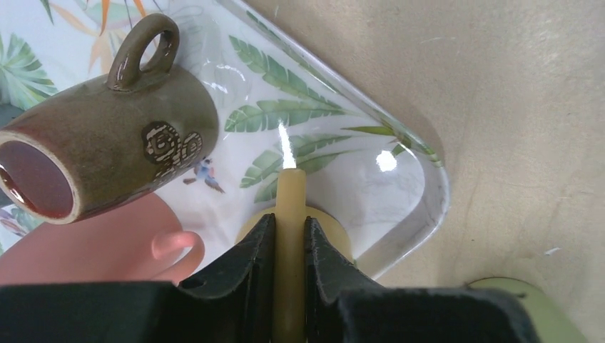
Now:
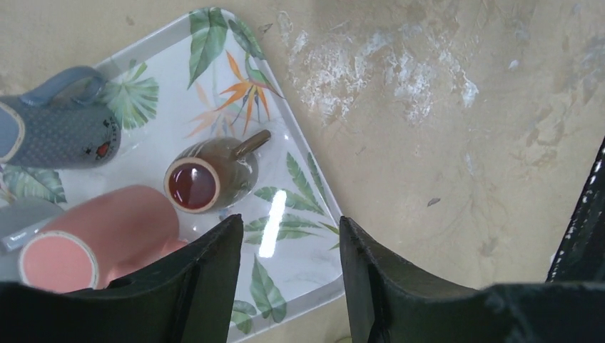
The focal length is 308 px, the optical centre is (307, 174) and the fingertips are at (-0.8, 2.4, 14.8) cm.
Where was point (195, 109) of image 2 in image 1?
[82, 48]
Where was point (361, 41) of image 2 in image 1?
out of view
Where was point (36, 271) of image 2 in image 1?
out of view
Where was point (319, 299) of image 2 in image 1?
[402, 245]
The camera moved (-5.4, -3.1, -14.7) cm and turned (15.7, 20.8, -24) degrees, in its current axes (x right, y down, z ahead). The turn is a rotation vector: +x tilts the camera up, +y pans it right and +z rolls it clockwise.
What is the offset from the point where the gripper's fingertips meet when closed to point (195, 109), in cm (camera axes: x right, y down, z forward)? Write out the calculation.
Match in image 1: (82, 48)
Lens distortion: small
With the camera's turn undone = (82, 48) rotated by (-15.7, -20.8, 24) degrees = (-20, -12)
Parallax in x = -20 - 195 = -215 px
Pixels from centre = -20 - 307 = -327 px
Depth = (focal length · move right - pixels from centre · move ahead) / parallax = (308 · (-5.4) - (-327) · (-14.7)) / (-215) = (-1663.2 - 4806.9) / (-215) = -6470.1 / (-215) = 30.1 cm
Right of the camera = (x - centre x) · depth / focal length = (195 - 307) · 30.1 / 308 = -10.9 cm
Down from the camera = (y - centre y) · depth / focal length = (109 - 174) · 30.1 / 308 = -6.4 cm
From the fingertips = (right, down, depth) - fingertips = (-10.9, -6.4, 30.1) - (-0.8, 2.4, 14.8) = (-10.1, -8.8, 15.3) cm
Would the fingertips close on that exact spot? no
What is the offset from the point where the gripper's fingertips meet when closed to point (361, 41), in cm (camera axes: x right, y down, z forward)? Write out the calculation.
Match in image 1: out of view, so can't triangulate
Estimated depth ≈ 28.9 cm
Right of the camera = (x - centre x) · depth / focal length = (361 - 307) · 28.9 / 308 = 5.1 cm
Down from the camera = (y - centre y) · depth / focal length = (41 - 174) · 28.9 / 308 = -12.5 cm
From the fingertips = (right, down, depth) - fingertips = (5.1, -12.5, 28.9) - (-0.8, 2.4, 14.8) = (5.9, -14.9, 14.1) cm
Would the fingertips close on that exact spot? no
